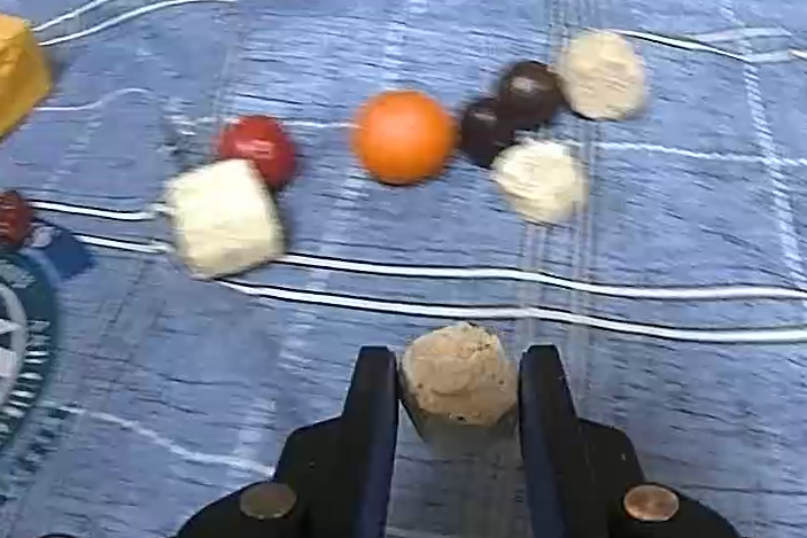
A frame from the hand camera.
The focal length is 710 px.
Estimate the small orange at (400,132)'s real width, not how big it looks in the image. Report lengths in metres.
0.037 metres.

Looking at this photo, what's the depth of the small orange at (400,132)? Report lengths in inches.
9.7 inches.

